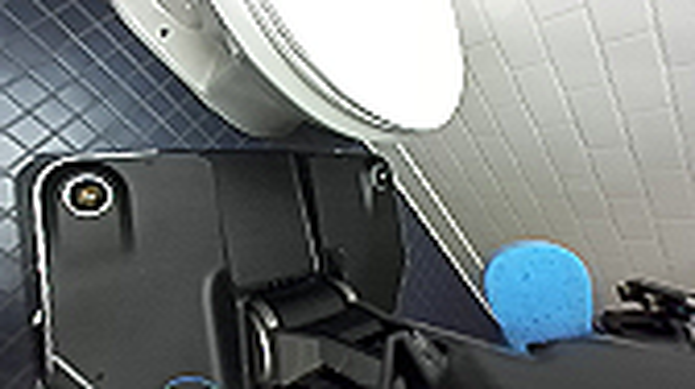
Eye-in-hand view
Question: Figure out whether the spot at pixel (150, 349) or the spot at pixel (374, 295) is nearer the camera. Reply in plain English.
Answer: I'd say the spot at pixel (150, 349).

Question: How much is the distance from the spot at pixel (374, 295) to the lid seen at (361, 55)? Reply in plain English.
Answer: 46 centimetres

Question: Which one is farther, camera-wise: the spot at pixel (589, 200) or the spot at pixel (279, 80)? Reply in plain English.
Answer: The more distant is the spot at pixel (589, 200).

Question: Which of the spot at pixel (304, 283) and the lid seen at (361, 55) is at the front, depth-wise? Reply in plain English.
Answer: The lid seen at (361, 55), by the look of it.

